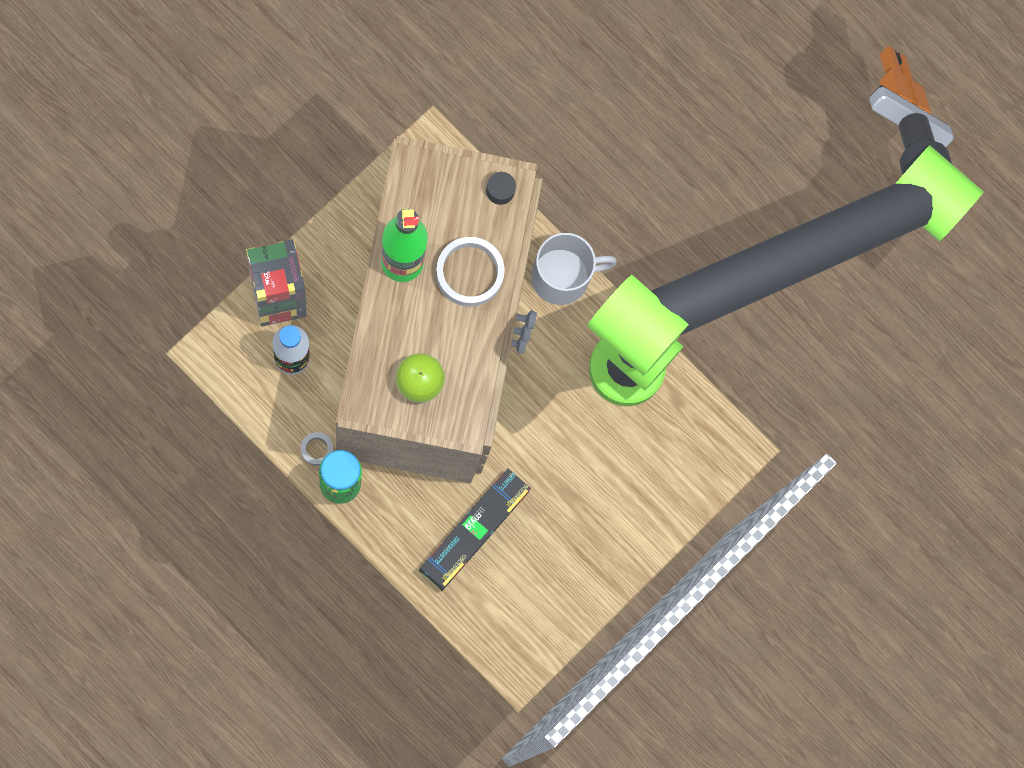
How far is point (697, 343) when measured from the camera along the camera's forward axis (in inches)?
176.48

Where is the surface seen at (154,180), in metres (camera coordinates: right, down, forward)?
(-0.650, -0.370, 4.467)

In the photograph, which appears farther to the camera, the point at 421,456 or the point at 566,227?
the point at 566,227

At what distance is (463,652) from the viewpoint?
3.587m

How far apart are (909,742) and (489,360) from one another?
4.606 feet

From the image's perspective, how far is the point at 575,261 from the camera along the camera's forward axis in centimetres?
370.3

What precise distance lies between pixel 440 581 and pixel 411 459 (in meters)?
0.189

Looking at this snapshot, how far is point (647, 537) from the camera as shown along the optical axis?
363.8 centimetres

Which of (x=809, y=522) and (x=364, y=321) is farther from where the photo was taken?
(x=809, y=522)

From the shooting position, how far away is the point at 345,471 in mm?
3481

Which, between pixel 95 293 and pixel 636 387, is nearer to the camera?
pixel 636 387

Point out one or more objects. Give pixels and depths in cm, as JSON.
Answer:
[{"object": "mug", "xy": [566, 268], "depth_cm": 370.0}]

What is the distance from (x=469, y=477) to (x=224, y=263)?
104.5cm

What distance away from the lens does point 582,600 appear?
3.614 meters

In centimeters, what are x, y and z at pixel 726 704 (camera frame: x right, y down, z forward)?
(38.1, 56.9, 436.6)

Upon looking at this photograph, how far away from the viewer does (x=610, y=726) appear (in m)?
4.344

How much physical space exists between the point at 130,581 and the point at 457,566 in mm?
968

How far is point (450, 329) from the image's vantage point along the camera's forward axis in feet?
11.132
